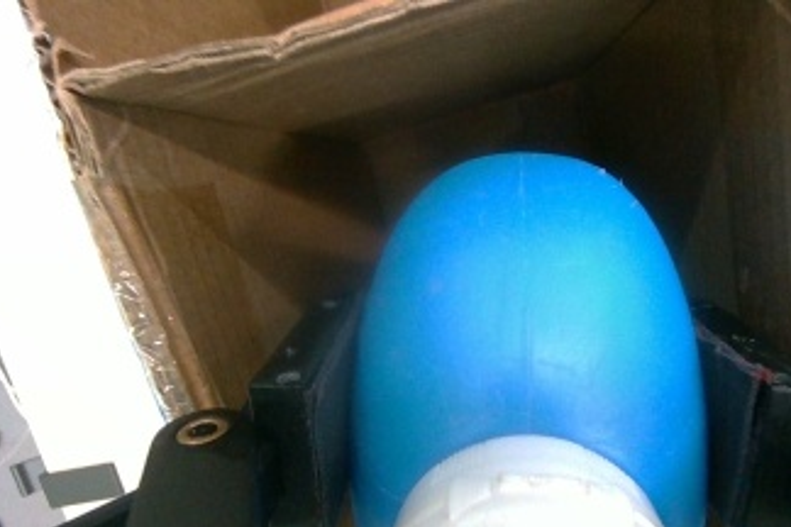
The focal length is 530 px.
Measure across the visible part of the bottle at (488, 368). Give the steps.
True size ≈ 5.1 cm
Opposite edges: (357, 368), (697, 368)
Size in pixels = 697 - 357 = 340 px
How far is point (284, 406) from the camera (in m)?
0.068
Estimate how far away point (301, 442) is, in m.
0.069
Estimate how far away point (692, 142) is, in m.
0.115
